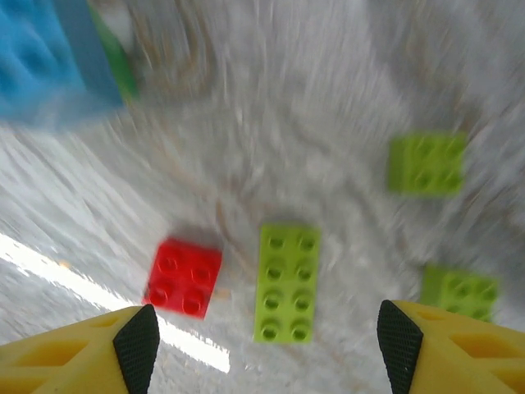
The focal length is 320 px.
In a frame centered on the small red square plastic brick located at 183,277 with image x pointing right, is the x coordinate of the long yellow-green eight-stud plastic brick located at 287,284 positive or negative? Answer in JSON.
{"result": "positive"}
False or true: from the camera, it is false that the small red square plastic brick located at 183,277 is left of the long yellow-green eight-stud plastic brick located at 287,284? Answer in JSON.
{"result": "false"}
